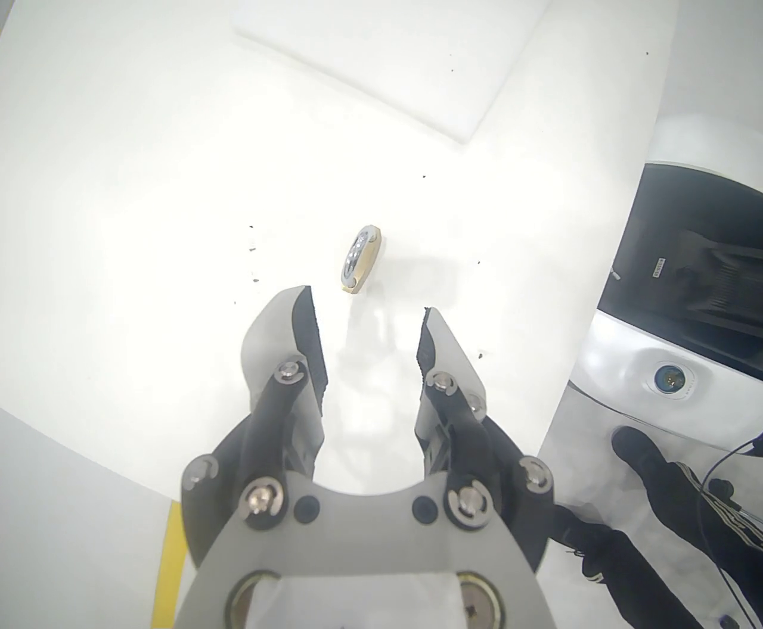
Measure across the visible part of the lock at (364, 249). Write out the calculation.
Physical size ≈ 4.2 cm
Edge pixels: (345, 291), (376, 226)
Size in the image = √((376 − 345)² + (291 − 226)²) = 72 px
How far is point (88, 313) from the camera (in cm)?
23.3
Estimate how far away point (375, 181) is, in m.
0.204
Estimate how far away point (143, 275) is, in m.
0.226
